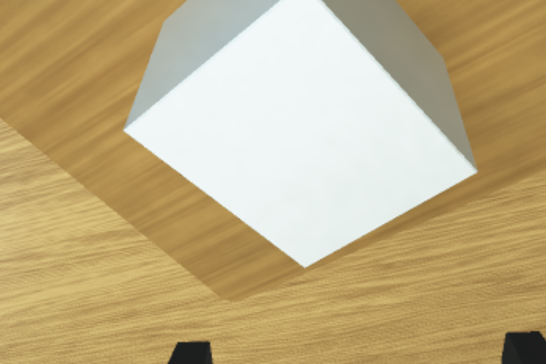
How should I move — left/right, up/down — so the gripper aims at the box at x=302, y=93, in cm?
left 1.1, up 1.6

pointing at pixel x=284, y=30: required horizontal and vertical move
Measure in cm.
left 1.6, up 4.0

Distance, please: fingertips to pixel x=90, y=170. Measure in cm. Just the number.
26.5

How far away is pixel x=294, y=36 from the hand's fingertips, in cm? Just the number.
10.9

